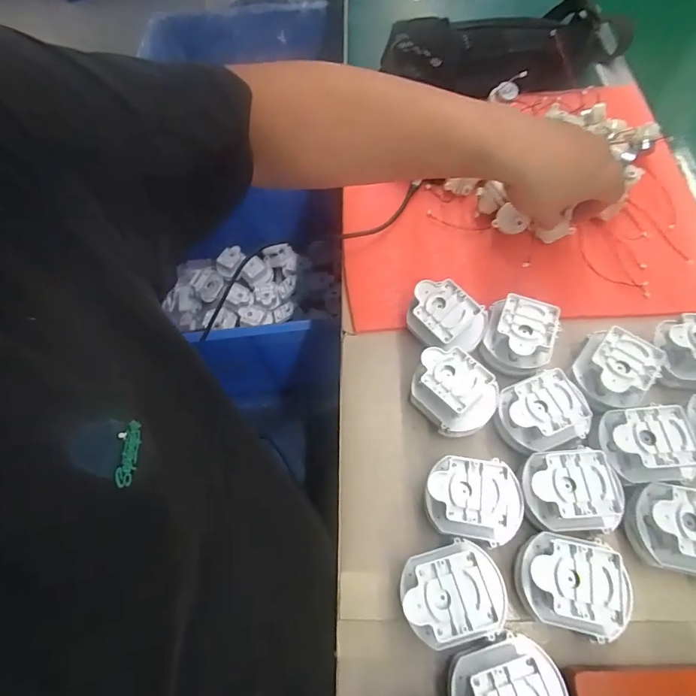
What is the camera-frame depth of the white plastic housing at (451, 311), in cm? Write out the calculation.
Edges: (406, 315), (487, 315)
Actual size across the view: about 7.3 cm
Apparent size = 487 - 406 = 81 px
Focal length: about 440 px
Depth = focal length * actual size / apparent size = 440 * 7.3 / 81 = 39.7 cm
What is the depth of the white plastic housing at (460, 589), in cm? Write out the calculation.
Edges: (402, 610), (503, 579)
Actual size across the view: about 7.3 cm
Apparent size = sqrt((503 - 402)^2 + (610 - 579)^2) = 106 px
Depth = focal length * actual size / apparent size = 440 * 7.3 / 106 = 30.3 cm
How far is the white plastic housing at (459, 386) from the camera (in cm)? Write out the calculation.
Edges: (454, 347), (454, 437)
Actual size across the view: about 7.6 cm
Apparent size = 437 - 347 = 90 px
Depth = focal length * actual size / apparent size = 440 * 7.6 / 90 = 37.2 cm
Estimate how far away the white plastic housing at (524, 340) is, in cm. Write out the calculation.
Edges: (529, 298), (509, 375)
Actual size across the view: about 7.1 cm
Apparent size = sqrt((529 - 509)^2 + (375 - 298)^2) = 80 px
Depth = focal length * actual size / apparent size = 440 * 7.1 / 80 = 39.0 cm
